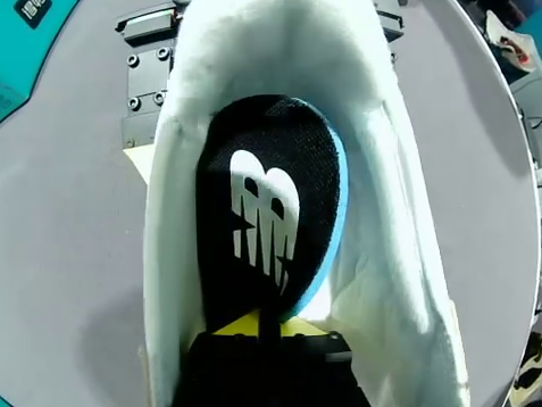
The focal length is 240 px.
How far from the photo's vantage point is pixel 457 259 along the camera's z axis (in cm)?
14.8

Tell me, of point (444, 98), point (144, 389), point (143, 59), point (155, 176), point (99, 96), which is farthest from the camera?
point (444, 98)

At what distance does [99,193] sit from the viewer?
135mm

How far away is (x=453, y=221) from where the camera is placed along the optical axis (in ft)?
0.498

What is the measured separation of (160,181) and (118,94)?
150 mm

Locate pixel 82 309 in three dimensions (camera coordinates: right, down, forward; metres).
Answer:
(-0.141, 0.073, 0.123)

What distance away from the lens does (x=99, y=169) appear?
13.7 centimetres

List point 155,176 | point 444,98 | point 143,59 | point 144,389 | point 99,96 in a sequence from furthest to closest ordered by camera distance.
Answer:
point 444,98, point 99,96, point 144,389, point 143,59, point 155,176

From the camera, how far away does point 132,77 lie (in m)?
0.081

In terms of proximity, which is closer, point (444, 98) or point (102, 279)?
point (102, 279)

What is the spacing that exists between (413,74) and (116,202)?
25.6 centimetres

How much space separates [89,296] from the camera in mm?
125

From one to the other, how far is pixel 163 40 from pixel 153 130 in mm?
44

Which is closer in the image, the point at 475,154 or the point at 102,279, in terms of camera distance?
the point at 102,279

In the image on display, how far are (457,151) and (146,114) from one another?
0.735ft

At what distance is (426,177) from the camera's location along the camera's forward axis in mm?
153

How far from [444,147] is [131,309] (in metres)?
0.266

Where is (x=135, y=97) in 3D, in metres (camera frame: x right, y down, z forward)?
(-0.057, -0.046, 0.083)

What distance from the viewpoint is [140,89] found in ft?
0.272

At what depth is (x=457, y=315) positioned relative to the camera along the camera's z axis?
14.3 centimetres

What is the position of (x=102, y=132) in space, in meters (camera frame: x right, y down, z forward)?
(-0.123, -0.055, 0.140)

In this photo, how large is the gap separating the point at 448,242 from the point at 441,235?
0.033 feet

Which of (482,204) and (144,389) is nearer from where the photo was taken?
(144,389)
